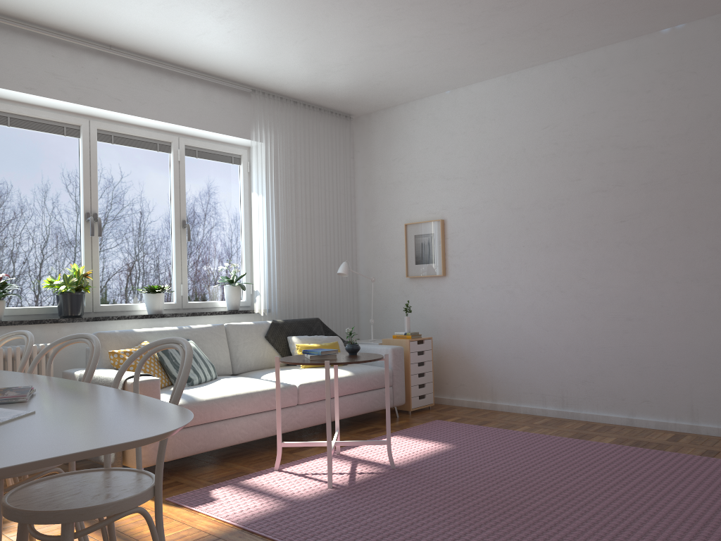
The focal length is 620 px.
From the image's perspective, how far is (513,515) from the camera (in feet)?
9.42

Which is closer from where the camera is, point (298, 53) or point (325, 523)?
point (325, 523)

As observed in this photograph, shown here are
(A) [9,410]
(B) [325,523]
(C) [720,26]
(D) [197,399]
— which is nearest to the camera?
(A) [9,410]

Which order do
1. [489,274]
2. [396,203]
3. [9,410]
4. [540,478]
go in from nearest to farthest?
[9,410]
[540,478]
[489,274]
[396,203]

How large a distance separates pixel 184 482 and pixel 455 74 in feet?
12.7

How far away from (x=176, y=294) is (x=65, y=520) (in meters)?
3.75

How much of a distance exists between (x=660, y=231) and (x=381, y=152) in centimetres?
282

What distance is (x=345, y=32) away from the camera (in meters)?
4.43

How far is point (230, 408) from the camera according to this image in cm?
392

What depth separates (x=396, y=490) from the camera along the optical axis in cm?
327

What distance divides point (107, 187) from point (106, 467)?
3355 mm

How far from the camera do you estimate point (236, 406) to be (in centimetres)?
395

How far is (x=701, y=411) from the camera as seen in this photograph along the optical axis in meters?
4.38

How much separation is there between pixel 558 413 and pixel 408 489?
2237mm

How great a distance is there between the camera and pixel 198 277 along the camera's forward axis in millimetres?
5410

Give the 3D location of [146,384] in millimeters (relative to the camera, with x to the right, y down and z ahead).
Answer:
(-1204, 583, 3516)

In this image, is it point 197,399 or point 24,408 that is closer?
point 24,408

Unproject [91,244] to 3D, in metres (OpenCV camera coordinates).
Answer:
(-2.02, -0.28, 4.70)

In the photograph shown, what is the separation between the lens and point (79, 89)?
4437 millimetres

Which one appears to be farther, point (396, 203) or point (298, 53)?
point (396, 203)

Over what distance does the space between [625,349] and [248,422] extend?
2.84m

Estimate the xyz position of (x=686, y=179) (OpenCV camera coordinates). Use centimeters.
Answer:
(232, -72, 444)

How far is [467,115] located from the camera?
565cm
